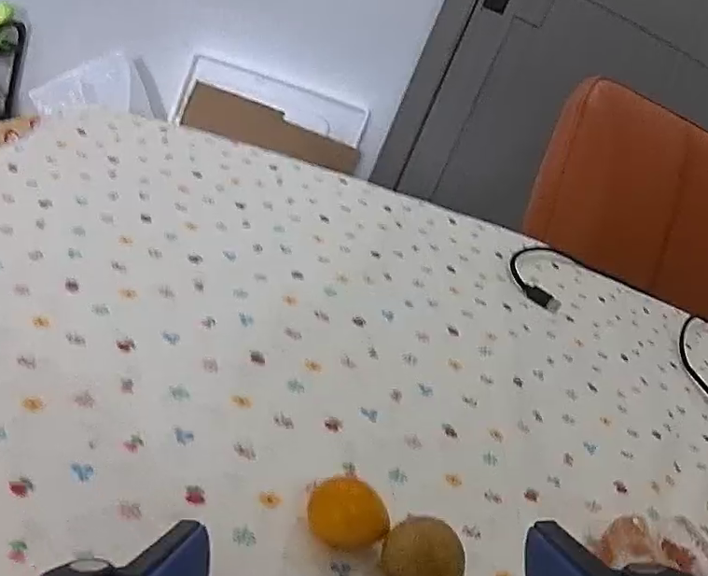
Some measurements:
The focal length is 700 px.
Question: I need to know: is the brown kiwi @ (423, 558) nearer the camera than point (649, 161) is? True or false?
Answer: true

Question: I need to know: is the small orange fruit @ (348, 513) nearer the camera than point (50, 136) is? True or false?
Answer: true

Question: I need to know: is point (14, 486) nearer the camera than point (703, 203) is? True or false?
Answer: true

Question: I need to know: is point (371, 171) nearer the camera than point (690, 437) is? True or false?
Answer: false

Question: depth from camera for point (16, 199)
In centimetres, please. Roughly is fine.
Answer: 34 cm

